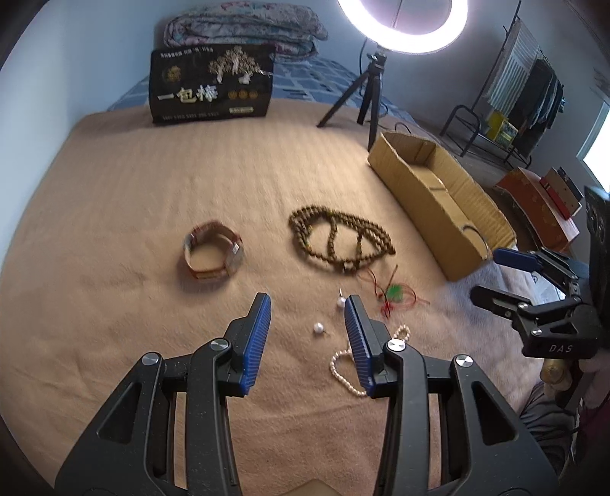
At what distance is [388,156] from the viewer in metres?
0.326

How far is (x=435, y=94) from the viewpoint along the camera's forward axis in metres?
1.574

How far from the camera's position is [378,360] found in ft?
0.236

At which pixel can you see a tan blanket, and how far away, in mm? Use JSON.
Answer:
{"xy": [153, 191], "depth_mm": 251}

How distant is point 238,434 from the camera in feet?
0.434

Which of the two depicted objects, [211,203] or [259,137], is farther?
[259,137]

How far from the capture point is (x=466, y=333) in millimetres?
226

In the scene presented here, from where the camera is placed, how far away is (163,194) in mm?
253

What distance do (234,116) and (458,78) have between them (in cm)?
220.7

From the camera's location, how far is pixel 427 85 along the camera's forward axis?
4.928 ft

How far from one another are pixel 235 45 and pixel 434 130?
6.751 ft

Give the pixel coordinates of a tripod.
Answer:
[370, 95]

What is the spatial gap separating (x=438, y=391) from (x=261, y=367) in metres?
0.147

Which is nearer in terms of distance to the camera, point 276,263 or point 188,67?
point 276,263

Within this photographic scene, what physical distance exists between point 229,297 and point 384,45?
1.533 feet

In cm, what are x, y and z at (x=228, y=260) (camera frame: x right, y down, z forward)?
(-6.9, 1.7, 20.3)

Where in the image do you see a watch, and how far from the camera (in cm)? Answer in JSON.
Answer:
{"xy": [212, 250], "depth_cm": 22.5}

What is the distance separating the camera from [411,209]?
1.023 ft

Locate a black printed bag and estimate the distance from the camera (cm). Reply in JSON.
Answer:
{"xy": [212, 86], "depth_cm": 33.5}

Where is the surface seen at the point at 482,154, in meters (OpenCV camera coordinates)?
(1.856, -0.912, 1.832)

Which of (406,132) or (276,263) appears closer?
(276,263)

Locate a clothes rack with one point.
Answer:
(515, 95)

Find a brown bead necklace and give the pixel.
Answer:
(339, 239)
